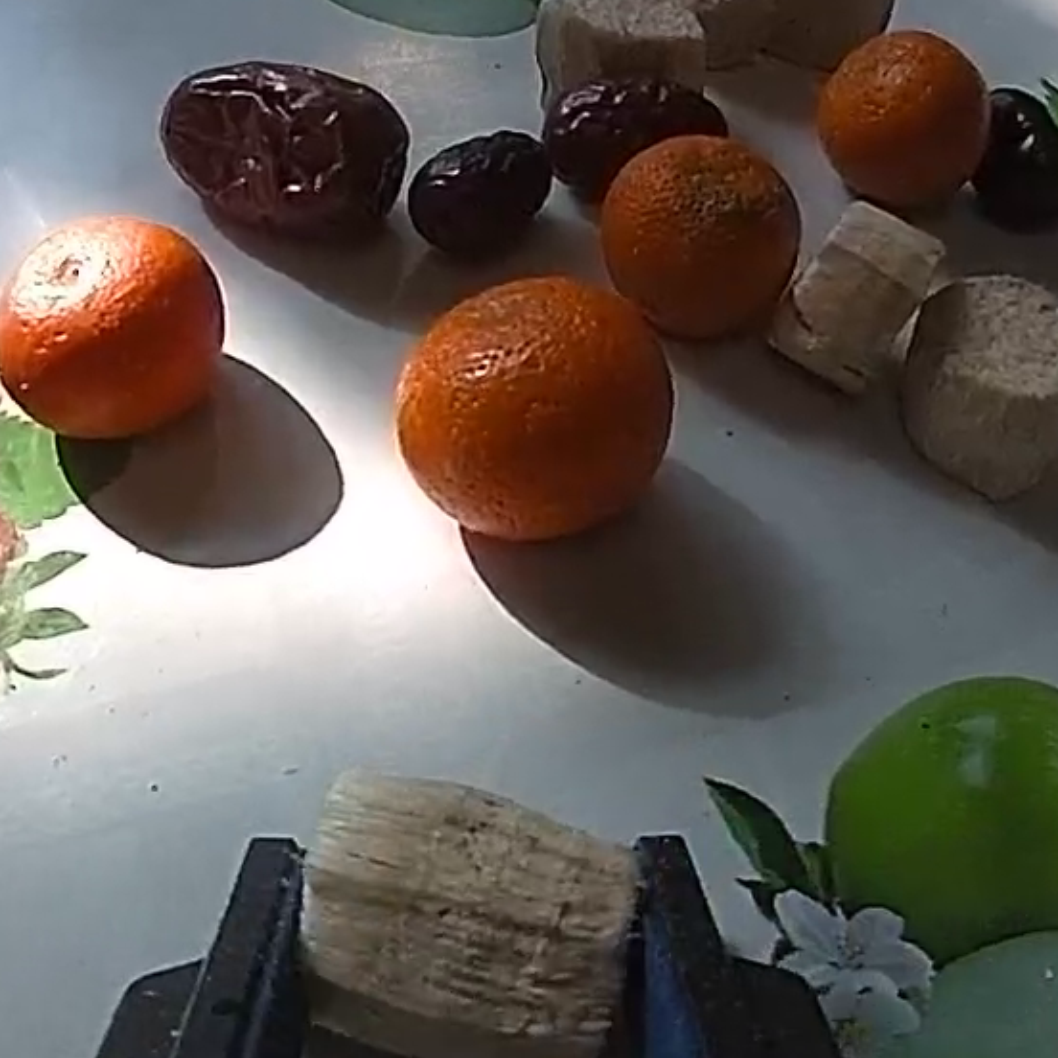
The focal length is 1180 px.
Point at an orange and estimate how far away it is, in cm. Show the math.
Position in the image: (543, 393)
Edges: (412, 471), (657, 348)
Apparent span = √((657 - 412)² + (471 - 348)²) = 274 px
Physical span ≈ 3.4 cm
Depth = focal length × physical span / apparent span = 1180 × 3.4 / 274 = 14.6 cm
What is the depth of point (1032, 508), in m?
0.165
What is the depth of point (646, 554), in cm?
15.7
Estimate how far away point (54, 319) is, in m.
0.147
